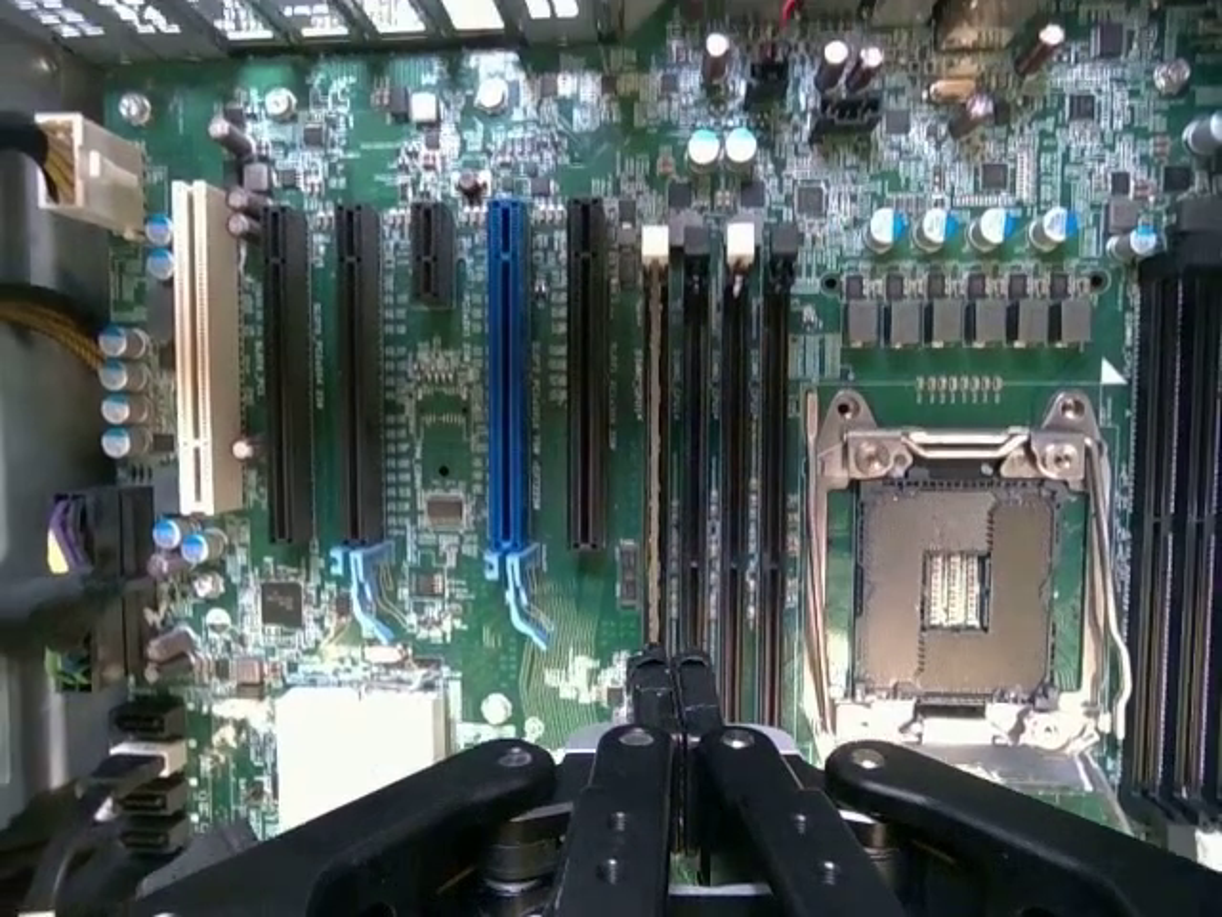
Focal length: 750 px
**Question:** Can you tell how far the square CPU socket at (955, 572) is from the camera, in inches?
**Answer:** 7.6 in.

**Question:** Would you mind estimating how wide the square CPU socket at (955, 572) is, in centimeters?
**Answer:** 4.8 cm wide.

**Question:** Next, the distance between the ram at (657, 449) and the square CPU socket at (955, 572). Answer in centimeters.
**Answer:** About 8.5 cm apart.

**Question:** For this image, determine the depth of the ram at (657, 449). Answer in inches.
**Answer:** Somewhere near 7.1 in.

